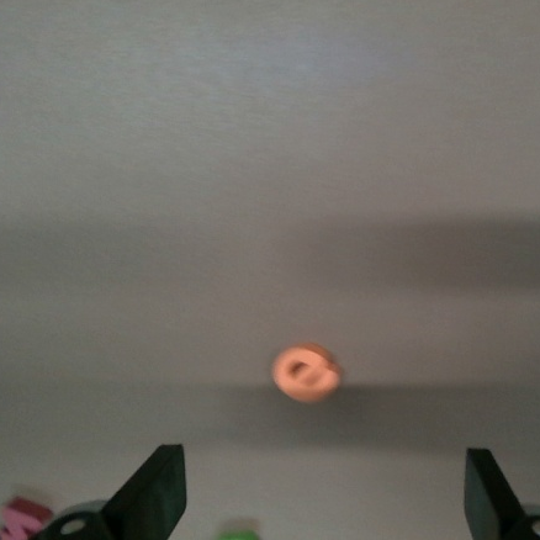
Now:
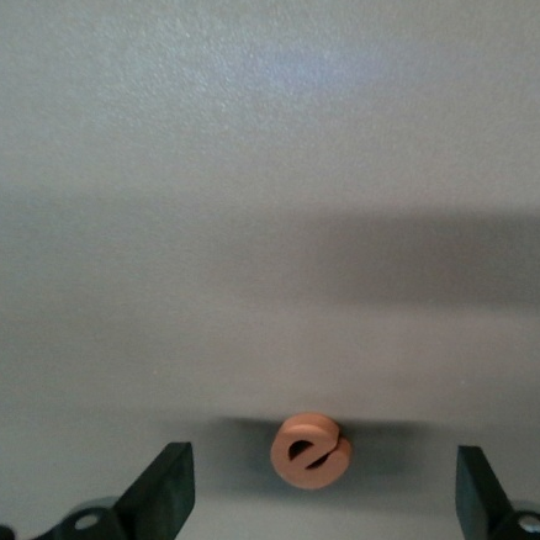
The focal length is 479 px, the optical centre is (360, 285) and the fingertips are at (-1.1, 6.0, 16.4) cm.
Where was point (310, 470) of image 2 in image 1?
[309, 386]
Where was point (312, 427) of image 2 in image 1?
[310, 352]
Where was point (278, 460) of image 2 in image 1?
[279, 375]
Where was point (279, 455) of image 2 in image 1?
[280, 371]
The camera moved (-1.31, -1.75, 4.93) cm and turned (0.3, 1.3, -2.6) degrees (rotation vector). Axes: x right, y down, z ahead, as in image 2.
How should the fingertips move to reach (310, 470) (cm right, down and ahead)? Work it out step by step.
In image 1: (309, 386)
Lens distortion: small
Without the rotation = (309, 386) rotated by (-0.3, -1.3, 2.6) degrees = (293, 386)
Parallax in y = 386 - 470 = -84 px
Pixels from centre = 386 - 285 = 101 px
Depth = (focal length · move down - pixels from centre · move ahead) / parallax = (479 · (-1.75) - 101 · 4.93) / (-84) = (-838.25 - 497.93) / (-84) = -1336.18 / (-84) = 15.9 cm
Right of the camera = (x - centre x) · depth / focal length = (310 - 360) · 15.9 / 479 = -1.7 cm
Down from the camera = (y - centre y) · depth / focal length = (470 - 285) · 15.9 / 479 = 6.1 cm
From the fingertips = (right, down, depth) - fingertips = (-1.7, 6.1, 15.9) - (-1.1, 6.0, 16.4) = (-0.6, 0.1, -0.5) cm
Is that point where the fingertips would close? yes
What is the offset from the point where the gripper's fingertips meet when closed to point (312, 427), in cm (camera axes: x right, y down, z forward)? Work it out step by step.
In image 1: (310, 352)
Lens distortion: small
Without the rotation = (310, 352) rotated by (-0.3, -1.3, 2.6) degrees = (296, 352)
Parallax in y = 352 - 427 = -75 px
Pixels from centre = 352 - 285 = 67 px
Depth = (focal length · move down - pixels from centre · move ahead) / parallax = (479 · (-1.75) - 67 · 4.93) / (-75) = (-838.25 - 330.31) / (-75) = -1168.56 / (-75) = 15.6 cm
Right of the camera = (x - centre x) · depth / focal length = (312 - 360) · 15.6 / 479 = -1.6 cm
Down from the camera = (y - centre y) · depth / focal length = (427 - 285) · 15.6 / 479 = 4.6 cm
From the fingertips = (right, down, depth) - fingertips = (-1.6, 4.6, 15.6) - (-1.1, 6.0, 16.4) = (-0.5, -1.4, -0.8) cm
Is that point where the fingertips would close? maybe
